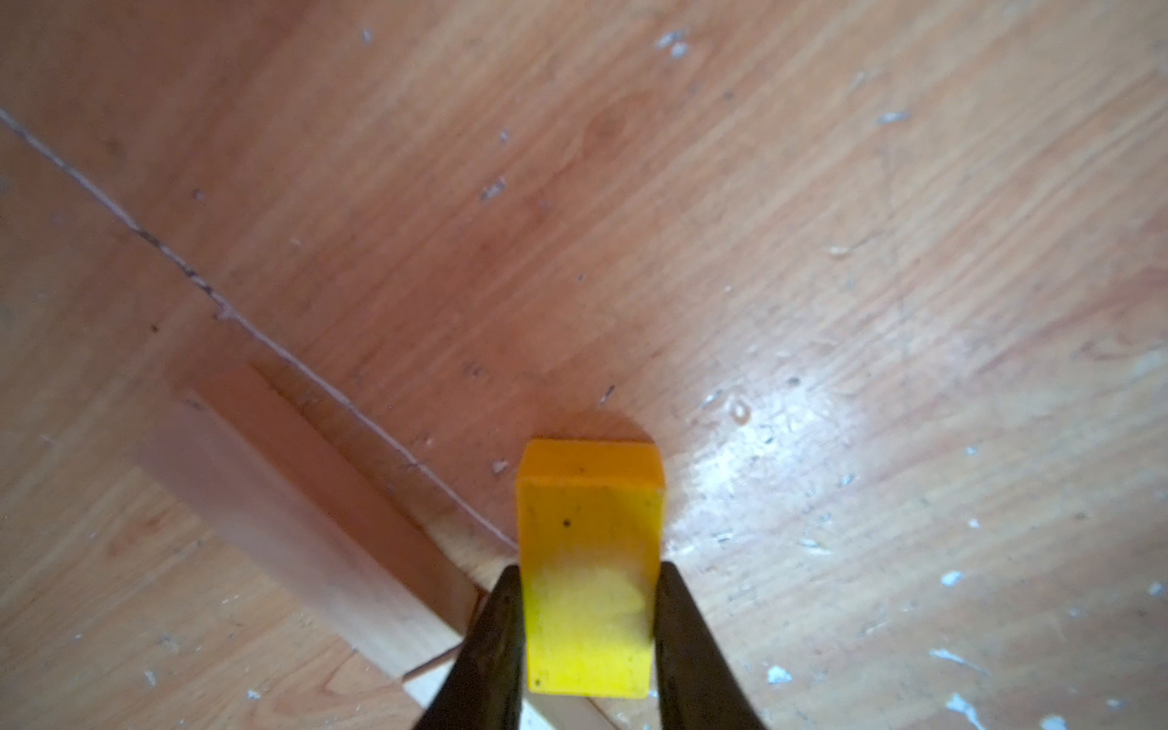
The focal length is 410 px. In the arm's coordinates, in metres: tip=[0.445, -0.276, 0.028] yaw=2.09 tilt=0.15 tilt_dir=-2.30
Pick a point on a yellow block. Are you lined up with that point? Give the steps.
Yellow block: pixel (590, 524)
Going straight down, the gripper lands at: (591, 583)
Error right in the picture: about 0.000 m
Error up in the picture: about 0.023 m
Picture right, in the arm's axes = (cos(yaw), sin(yaw)) = (cos(2.09), sin(2.09)) = (-0.496, 0.868)
Picture up, in the arm's axes = (-sin(yaw), cos(yaw)) = (-0.868, -0.496)
Move = error right * picture right + error up * picture up = 0.000 * (-0.496, 0.868) + 0.023 * (-0.868, -0.496) = (-0.020, -0.011) m
Goal = tip + move = (0.445, -0.276) + (-0.020, -0.011) = (0.425, -0.287) m
Distance to move = sqrt((-0.020)^2 + (-0.011)^2) = 0.023 m
Lined up (within 0.02 m)? 0.023 >= 0.02, so no
